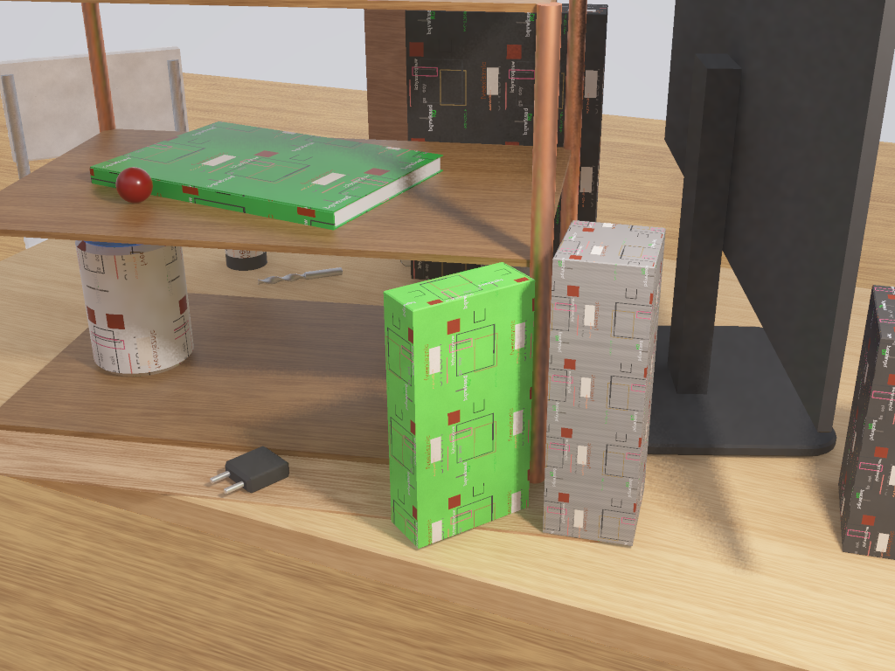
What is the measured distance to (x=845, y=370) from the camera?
0.986 meters

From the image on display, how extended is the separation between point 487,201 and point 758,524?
316 millimetres

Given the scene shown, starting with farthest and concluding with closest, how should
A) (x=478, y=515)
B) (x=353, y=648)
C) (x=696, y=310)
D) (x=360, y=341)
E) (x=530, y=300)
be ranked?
(x=353, y=648) → (x=360, y=341) → (x=696, y=310) → (x=478, y=515) → (x=530, y=300)

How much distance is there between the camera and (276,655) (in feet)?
6.500

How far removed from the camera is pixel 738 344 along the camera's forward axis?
3.307 ft

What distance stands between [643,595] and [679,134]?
0.525 meters

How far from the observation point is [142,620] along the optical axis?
6.789 ft

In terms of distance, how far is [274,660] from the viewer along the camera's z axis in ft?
6.467

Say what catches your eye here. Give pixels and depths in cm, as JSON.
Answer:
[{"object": "box", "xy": [600, 378], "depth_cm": 70.3}, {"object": "plug", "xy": [253, 470], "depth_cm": 81.5}]

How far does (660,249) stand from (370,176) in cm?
28.0

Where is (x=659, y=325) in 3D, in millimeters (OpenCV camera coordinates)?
(206, -10, 1075)

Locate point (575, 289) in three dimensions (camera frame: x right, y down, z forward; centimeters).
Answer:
(7.9, -2.8, 68.2)

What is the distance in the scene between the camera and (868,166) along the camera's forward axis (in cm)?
55.5

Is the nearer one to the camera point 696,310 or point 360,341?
point 696,310

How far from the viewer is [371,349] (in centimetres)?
101.6

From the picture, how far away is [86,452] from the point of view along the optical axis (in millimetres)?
866

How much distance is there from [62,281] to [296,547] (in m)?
0.546

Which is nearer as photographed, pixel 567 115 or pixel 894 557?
pixel 894 557
